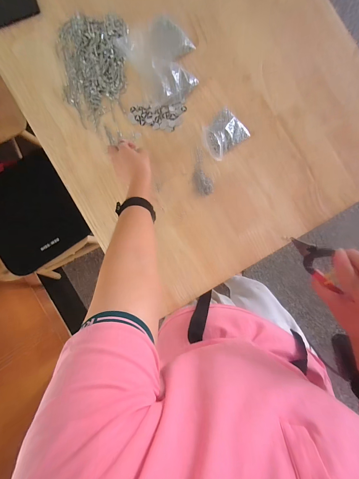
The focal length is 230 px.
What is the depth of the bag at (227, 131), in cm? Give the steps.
Opposite edges: (209, 152), (244, 125)
Real size ≈ 10.3 cm
Size in pixels = √((244 − 209)² + (152 − 125)²) = 44 px
Distance = focal length × real size / size in pixels = 230 × 10.3 / 44 = 53.8 cm
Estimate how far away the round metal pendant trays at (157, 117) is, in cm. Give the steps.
Opposite edges: (129, 115), (186, 111)
Real size ≈ 13.8 cm
Size in pixels = √((186 − 129)² + (115 − 111)²) = 57 px
Distance = focal length × real size / size in pixels = 230 × 13.8 / 57 = 55.7 cm
